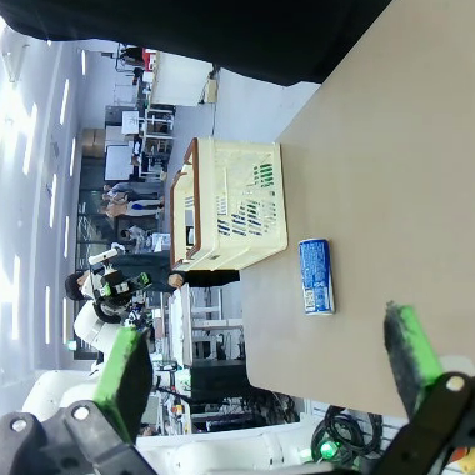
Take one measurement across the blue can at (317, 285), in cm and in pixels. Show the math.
Actual span ≈ 12.9 cm
Opposite edges: (313, 239), (320, 313)
Span in pixels = √((320 - 313)² + (313 - 239)²) = 74 px
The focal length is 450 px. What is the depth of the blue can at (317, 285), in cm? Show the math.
Depth = focal length × actual span / span in pixels = 450 × 12.9 / 74 = 78.4 cm
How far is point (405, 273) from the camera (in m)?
0.590
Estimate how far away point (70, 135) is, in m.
4.955
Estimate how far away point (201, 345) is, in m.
3.998
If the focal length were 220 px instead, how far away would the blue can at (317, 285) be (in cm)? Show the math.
Depth = focal length × actual span / span in pixels = 220 × 12.9 / 74 = 38.4 cm
